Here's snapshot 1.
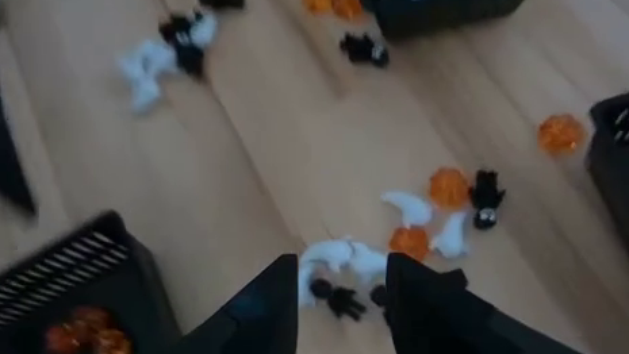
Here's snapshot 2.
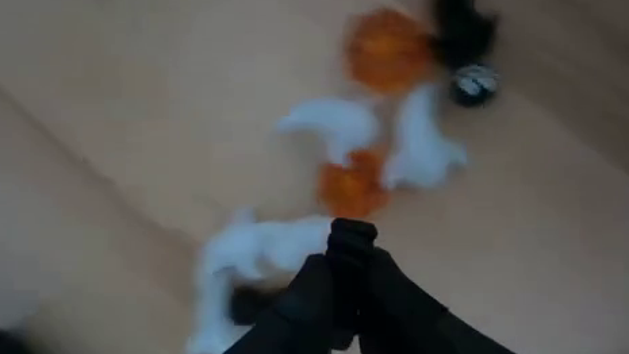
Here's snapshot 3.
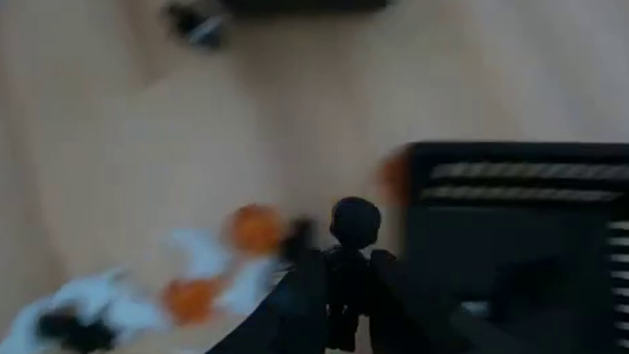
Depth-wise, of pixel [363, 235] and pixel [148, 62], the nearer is pixel [363, 235].
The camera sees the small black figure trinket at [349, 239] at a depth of 9.9 centimetres.
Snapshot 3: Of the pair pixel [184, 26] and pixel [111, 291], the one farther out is pixel [184, 26].
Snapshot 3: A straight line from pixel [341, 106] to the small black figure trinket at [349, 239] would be 12.9 centimetres long.
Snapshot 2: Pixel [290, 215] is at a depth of 15.6 centimetres.
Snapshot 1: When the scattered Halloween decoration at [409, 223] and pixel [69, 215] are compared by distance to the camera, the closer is the scattered Halloween decoration at [409, 223].
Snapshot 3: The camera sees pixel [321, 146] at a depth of 21.4 centimetres.
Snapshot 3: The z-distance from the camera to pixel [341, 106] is 21.8 centimetres.
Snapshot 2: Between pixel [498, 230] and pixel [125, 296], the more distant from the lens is pixel [125, 296].
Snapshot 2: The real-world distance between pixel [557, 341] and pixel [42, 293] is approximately 20.1 centimetres.
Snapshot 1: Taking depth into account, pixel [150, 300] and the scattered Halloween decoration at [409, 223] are 15.6 centimetres apart.
